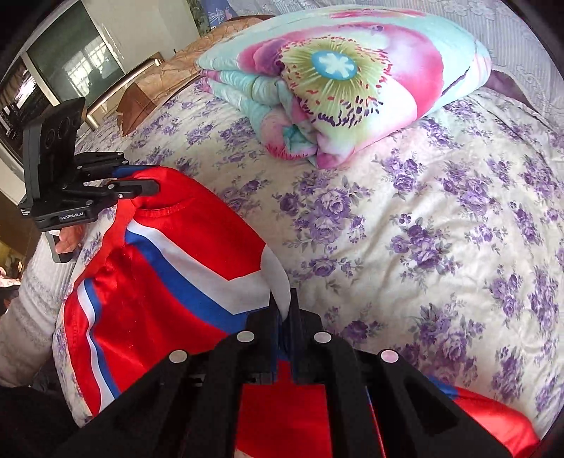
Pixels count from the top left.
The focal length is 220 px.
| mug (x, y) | Not in view |
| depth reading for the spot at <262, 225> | 17.9 centimetres |
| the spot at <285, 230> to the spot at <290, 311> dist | 8.8 centimetres |
